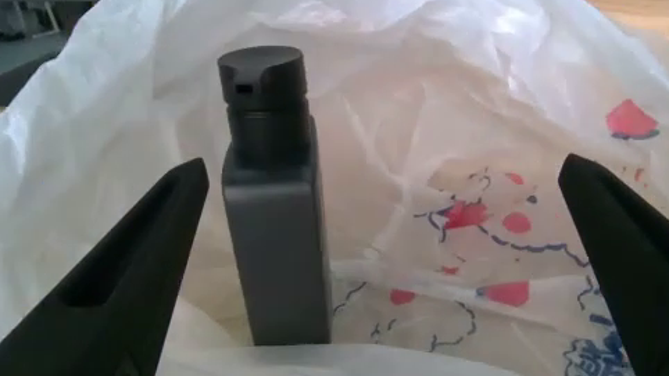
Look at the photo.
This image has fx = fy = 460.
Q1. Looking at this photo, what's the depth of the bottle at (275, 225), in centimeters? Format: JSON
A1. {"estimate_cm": 16.1}

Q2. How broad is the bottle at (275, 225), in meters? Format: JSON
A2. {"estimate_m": 0.033}

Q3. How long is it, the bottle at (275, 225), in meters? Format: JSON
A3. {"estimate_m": 0.121}

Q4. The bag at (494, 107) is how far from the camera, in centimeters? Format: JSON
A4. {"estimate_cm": 28.3}

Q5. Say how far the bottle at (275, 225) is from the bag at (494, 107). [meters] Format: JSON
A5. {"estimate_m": 0.180}

